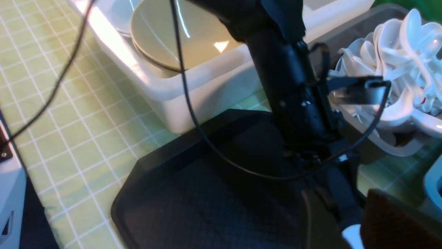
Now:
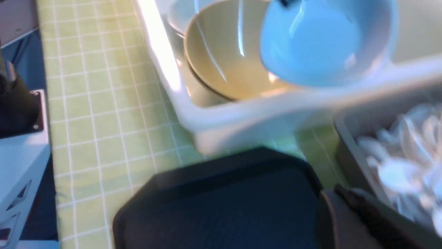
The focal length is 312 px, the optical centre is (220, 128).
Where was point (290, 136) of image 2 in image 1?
[251, 97]
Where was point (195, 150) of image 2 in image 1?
[169, 131]
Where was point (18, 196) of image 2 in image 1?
[3, 233]
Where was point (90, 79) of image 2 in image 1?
[46, 97]
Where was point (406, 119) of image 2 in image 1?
[344, 49]
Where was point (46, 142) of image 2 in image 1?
[19, 166]
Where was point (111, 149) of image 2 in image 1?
[87, 153]
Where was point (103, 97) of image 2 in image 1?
[64, 110]
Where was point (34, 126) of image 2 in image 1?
[2, 155]
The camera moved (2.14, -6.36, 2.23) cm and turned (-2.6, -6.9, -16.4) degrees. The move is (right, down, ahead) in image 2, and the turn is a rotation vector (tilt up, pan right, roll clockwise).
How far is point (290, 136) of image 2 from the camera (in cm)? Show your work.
Match in image 1: (251, 97)
Lens distortion: small
Corrected for the turn = (251, 97) rotated by (2.6, 6.9, 16.4) degrees = (299, 98)
Shift in y = 98 - 136 = -38 px
Pixels from centre = 98 - 128 = -30 px
Depth = (focal length · move down - pixels from centre · move ahead) / shift = (312 · (-6.36) - (-30) · 2.23) / (-38) = (-1984.32 - (-66.9)) / (-38) = -1917.42 / (-38) = 50.5 cm
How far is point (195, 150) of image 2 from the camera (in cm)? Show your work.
Match in image 1: (169, 131)
Lens distortion: small
Corrected for the turn = (169, 131) rotated by (2.6, 6.9, 16.4) degrees = (210, 108)
Shift in y = 108 - 150 = -42 px
Pixels from centre = 108 - 128 = -20 px
Depth = (focal length · move down - pixels from centre · move ahead) / shift = (312 · (-6.36) - (-20) · 2.23) / (-42) = (-1984.32 - (-44.6)) / (-42) = -1939.72 / (-42) = 46.2 cm
